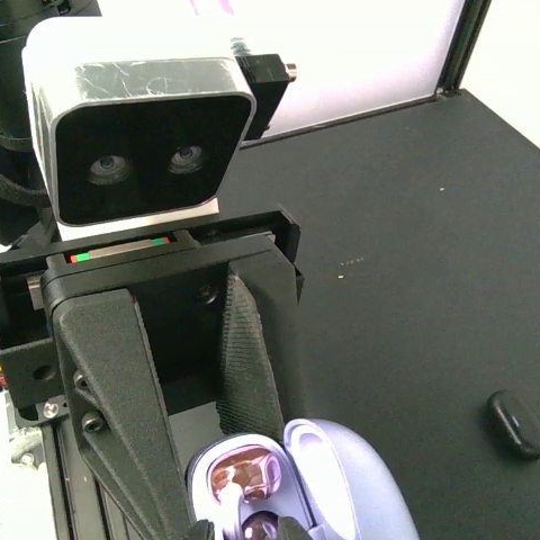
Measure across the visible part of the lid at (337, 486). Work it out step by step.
Real size ≈ 2.0 cm
Edges: (308, 499), (386, 466)
Size in the image = sqrt((386 - 308)^2 + (499 - 466)^2) = 85 px
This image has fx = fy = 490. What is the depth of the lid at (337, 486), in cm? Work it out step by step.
Distance = focal length * real size / size in the image = 490 * 2.0 / 85 = 11.5 cm
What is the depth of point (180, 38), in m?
0.101
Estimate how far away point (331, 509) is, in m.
0.108
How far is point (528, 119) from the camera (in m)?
0.770
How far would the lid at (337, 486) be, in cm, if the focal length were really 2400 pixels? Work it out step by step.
Distance = focal length * real size / size in the image = 2400 * 2.0 / 85 = 56.5 cm
